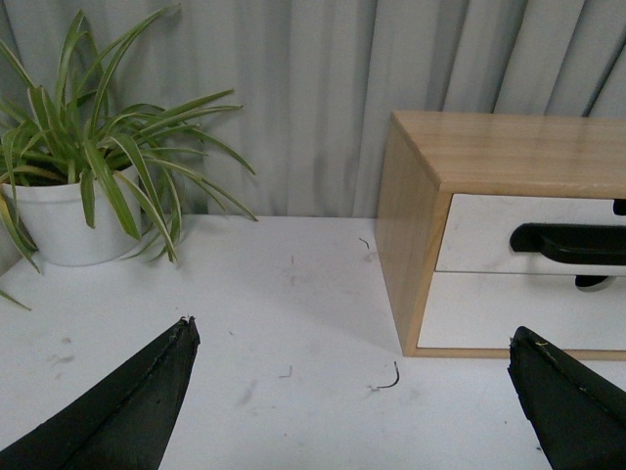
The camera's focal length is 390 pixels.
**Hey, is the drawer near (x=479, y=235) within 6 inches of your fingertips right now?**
No

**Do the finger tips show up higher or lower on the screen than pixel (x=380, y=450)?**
Higher

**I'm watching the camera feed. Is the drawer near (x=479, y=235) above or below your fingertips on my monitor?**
Above

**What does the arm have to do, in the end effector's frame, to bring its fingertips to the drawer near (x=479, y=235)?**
5.5 inches to the right, 3.9 inches down, 8.8 inches forward

